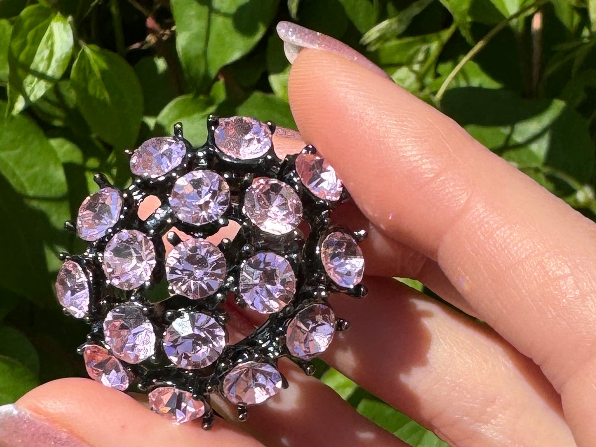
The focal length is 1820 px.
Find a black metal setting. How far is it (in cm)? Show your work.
Location: (235, 253)
Edges: (113, 387), (314, 151)
Apparent size = sqrt((314 - 113)**2 + (387 - 151)**2) = 310 px
Physical size ~ 3.5 cm
Depth = focal length * physical size / apparent size = 1820 * 3.5 / 310 = 20.5 cm
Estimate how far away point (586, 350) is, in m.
0.196
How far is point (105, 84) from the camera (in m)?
0.235
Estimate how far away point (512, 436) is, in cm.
24.2
